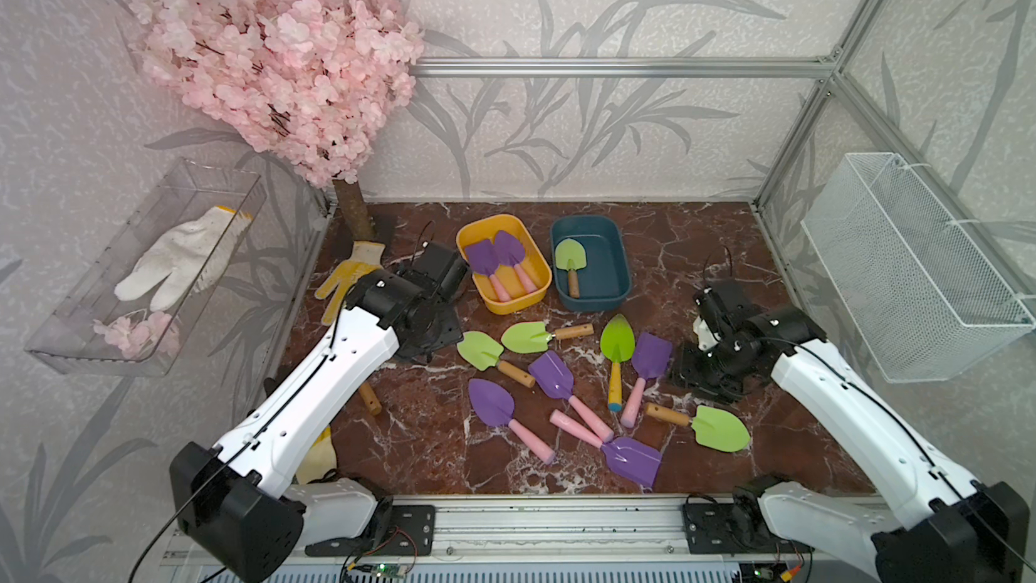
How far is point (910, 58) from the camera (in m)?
0.81
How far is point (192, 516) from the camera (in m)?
0.41
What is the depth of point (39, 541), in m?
0.55
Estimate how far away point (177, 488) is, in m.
0.40
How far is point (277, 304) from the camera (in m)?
1.06
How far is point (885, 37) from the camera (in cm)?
86.3
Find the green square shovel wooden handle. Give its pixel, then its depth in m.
(570, 255), 1.108 m
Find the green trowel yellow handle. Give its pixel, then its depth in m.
(617, 340), 0.969 m
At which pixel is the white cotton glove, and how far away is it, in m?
(194, 255), 0.704 m
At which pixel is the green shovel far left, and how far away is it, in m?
(367, 393), 0.876 m
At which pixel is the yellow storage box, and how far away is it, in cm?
(509, 271), 108.5 cm
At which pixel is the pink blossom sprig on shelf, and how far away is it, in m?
(144, 338), 0.600 m
